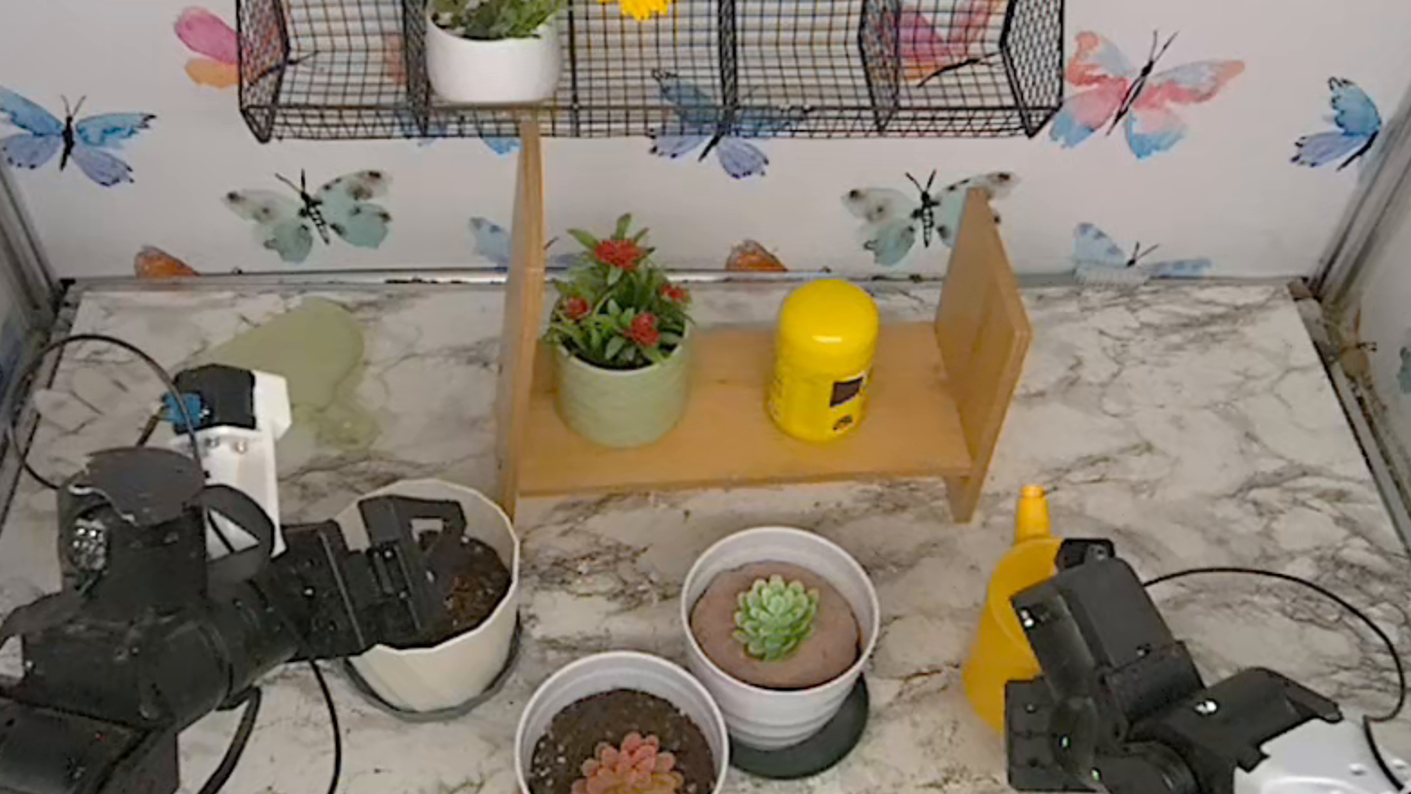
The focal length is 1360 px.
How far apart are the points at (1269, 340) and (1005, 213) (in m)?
0.257
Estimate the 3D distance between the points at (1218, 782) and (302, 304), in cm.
88.0
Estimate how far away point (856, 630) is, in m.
0.921
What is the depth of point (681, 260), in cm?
126.5
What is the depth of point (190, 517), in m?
0.538
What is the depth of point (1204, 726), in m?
0.622
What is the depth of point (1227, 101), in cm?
111.9
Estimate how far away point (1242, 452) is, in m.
1.118
